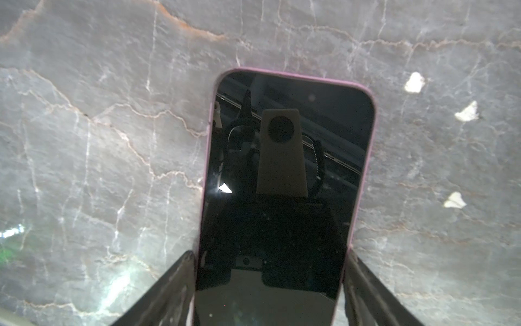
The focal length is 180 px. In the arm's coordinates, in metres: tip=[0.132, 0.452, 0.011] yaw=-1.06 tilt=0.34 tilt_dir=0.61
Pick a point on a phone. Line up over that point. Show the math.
Phone: pixel (294, 126)
Spot straight below the gripper: (265, 261)
Offset right in the picture ≈ 0.014 m
Offset up in the picture ≈ 0.064 m
Picture right, in the arm's axes = (cos(yaw), sin(yaw)) = (cos(-1.06), sin(-1.06)) = (0.489, -0.872)
Picture up, in the arm's axes = (-sin(yaw), cos(yaw)) = (0.872, 0.489)
Move = offset right · picture right + offset up · picture up = 0.014 · (0.489, -0.872) + 0.064 · (0.872, 0.489) = (0.063, 0.019) m
Target = tip + move = (0.132, 0.452) + (0.063, 0.019) = (0.195, 0.471) m
Distance to move = √(0.063² + 0.019²) = 0.066 m
Already lined up (within 0.02 m)? 0.066 ≥ 0.02, so no
